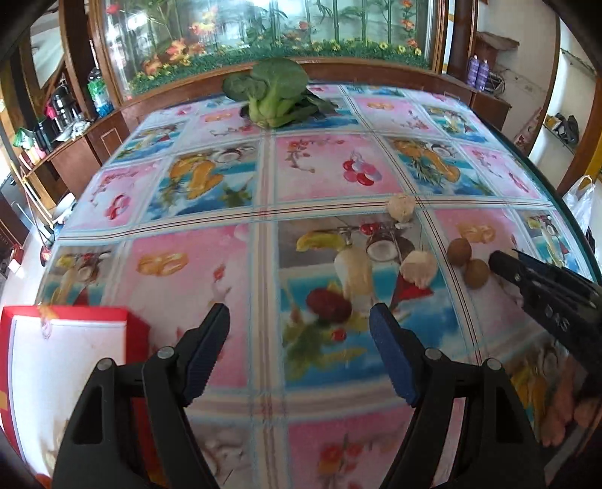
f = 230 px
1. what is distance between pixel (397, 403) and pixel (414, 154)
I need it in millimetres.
Roughly 269 millimetres.
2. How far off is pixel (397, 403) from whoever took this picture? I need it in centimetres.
Pixel (397, 403) sits about 10 centimetres away.
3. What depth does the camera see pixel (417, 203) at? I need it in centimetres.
I'd estimate 19 centimetres.
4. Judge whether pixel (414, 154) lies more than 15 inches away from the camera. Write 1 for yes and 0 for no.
0
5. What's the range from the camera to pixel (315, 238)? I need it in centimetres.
The camera is 18 centimetres from pixel (315, 238).
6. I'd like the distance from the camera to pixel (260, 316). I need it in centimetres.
Somewhere near 14 centimetres.
